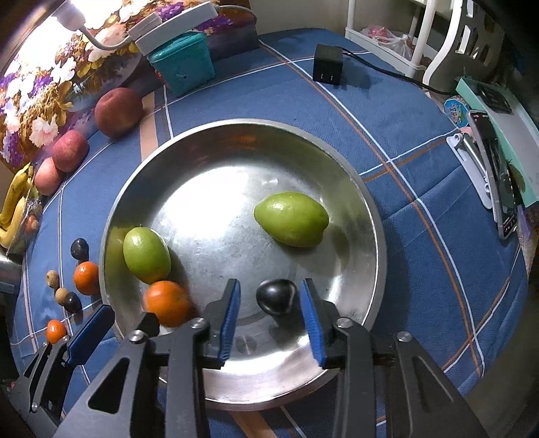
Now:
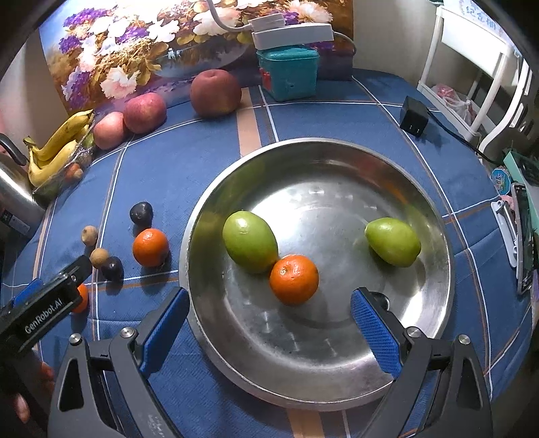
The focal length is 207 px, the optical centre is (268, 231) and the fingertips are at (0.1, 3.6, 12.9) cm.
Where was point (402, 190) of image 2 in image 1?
[304, 153]
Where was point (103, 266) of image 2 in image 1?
[64, 302]
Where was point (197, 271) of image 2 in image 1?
[116, 291]
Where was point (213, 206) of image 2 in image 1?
[119, 228]
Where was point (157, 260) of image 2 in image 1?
[94, 288]
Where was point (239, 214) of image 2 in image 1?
[131, 232]
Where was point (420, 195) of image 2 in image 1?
[325, 154]
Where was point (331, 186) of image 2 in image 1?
[226, 171]
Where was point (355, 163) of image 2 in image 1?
[248, 139]
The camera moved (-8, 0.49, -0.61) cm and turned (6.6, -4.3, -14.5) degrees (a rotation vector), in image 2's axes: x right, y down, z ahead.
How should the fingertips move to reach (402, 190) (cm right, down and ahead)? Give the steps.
Same point in image 1: (304, 153)
Lens distortion: too large to triangulate
Depth by eye ≈ 17.3 cm
Right of the camera ≈ 13.4 cm
Down from the camera ≈ -4.1 cm
Offset = (right, down, depth) − fingertips = (13.4, -4.1, 17.3) − (0.1, 3.6, 12.9) = (13.3, -7.7, 4.4) cm
Would closing now pinch that exact spot? no
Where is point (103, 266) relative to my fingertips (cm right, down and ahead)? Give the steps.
Same point in image 1: (64, 302)
Lens distortion: too large to triangulate
Depth by eye ≈ 16.4 cm
Right of the camera ≈ -17.4 cm
Down from the camera ≈ 3.7 cm
Offset = (right, down, depth) − fingertips = (-17.4, 3.7, 16.4) − (0.1, 3.6, 12.9) = (-17.5, 0.1, 3.5) cm
Would closing now pinch that exact spot? no
